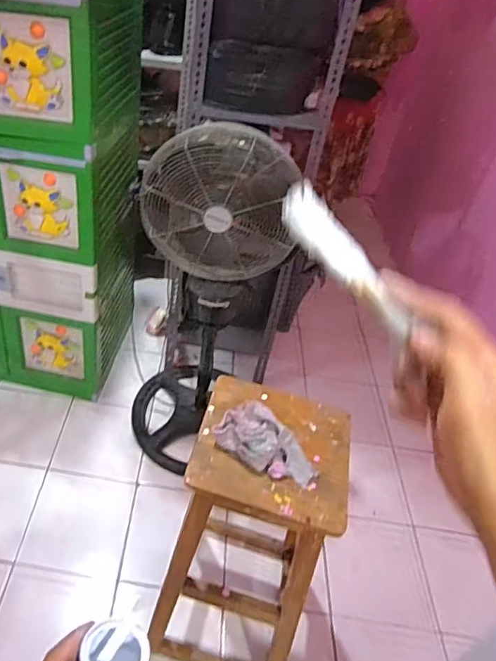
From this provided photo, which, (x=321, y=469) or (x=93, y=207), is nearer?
(x=321, y=469)

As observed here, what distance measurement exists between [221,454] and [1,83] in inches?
42.17

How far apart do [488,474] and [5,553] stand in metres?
1.717

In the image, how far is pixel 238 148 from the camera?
4.334 feet

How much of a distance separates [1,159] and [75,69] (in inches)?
14.92

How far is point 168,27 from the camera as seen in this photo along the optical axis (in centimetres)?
191.5

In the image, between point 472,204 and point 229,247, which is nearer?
point 229,247

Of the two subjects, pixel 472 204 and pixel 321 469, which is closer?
pixel 321 469

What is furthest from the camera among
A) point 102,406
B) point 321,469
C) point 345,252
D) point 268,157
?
point 102,406

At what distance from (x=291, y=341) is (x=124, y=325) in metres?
0.763

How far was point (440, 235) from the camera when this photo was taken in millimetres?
2577

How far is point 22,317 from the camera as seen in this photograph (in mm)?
1841

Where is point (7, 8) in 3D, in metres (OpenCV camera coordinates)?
(-0.577, -0.777, 1.081)

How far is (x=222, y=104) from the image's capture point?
4.774ft

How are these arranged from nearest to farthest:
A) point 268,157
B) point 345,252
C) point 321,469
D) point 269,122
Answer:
point 345,252
point 321,469
point 268,157
point 269,122

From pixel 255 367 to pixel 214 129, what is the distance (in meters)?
1.096

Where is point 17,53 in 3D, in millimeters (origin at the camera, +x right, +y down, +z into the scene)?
(-582, -701, 1154)

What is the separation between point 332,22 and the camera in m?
1.316

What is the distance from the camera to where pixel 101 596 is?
1.651 metres

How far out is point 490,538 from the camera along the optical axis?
34.3 centimetres

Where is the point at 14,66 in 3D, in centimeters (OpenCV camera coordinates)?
(-59.8, -67.9, 117.4)

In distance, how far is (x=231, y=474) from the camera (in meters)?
1.052

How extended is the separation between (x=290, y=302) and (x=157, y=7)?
1.277 metres
